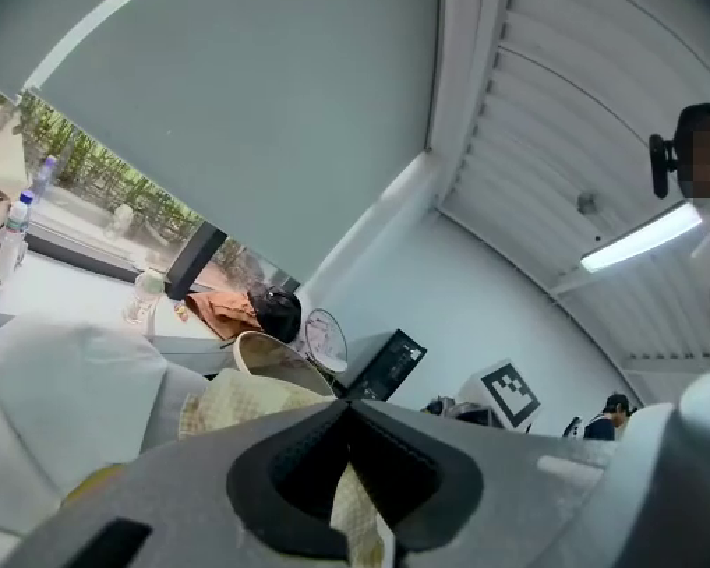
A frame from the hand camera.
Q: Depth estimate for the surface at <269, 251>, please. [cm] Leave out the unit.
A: 112.4
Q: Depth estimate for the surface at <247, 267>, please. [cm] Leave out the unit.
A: 145.6
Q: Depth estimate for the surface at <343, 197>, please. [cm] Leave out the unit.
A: 139.2
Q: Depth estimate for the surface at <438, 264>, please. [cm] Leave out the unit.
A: 269.3
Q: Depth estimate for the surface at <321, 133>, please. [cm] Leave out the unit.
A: 88.3
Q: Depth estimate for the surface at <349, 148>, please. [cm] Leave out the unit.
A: 110.7
